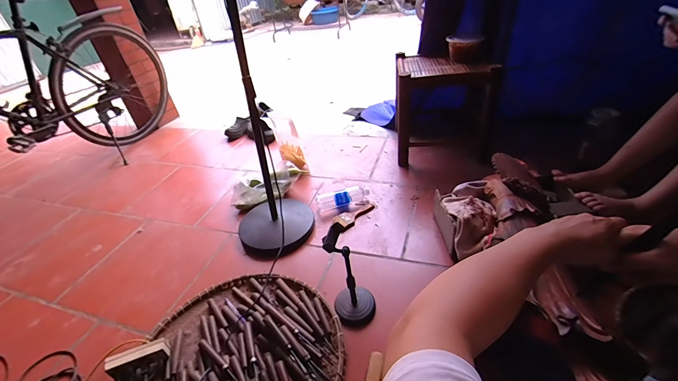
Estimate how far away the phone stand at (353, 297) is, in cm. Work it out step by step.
Opposite edges: (326, 233), (367, 325)
True span across the view ≈ 24.8 cm
Apparent span = √((367 - 326)² + (325 - 233)²) = 101 px
Focal length ≈ 310 px
Distance from the camera = focal length × true span / apparent span = 310 × 24.8 / 101 = 76.1 cm
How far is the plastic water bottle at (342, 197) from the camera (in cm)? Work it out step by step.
Opposite edges: (316, 204), (369, 192)
True span across the view ≈ 20.9 cm
Apparent span = √((369 - 316)² + (204 - 192)²) = 54 px
Distance from the camera = focal length × true span / apparent span = 310 × 20.9 / 54 = 120.0 cm
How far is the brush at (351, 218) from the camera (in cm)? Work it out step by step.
Opposite edges: (332, 226), (372, 202)
True span across the view ≈ 17.4 cm
Apparent span = √((372 - 332)² + (226 - 202)²) = 47 px
Distance from the camera = focal length × true span / apparent span = 310 × 17.4 / 47 = 114.8 cm
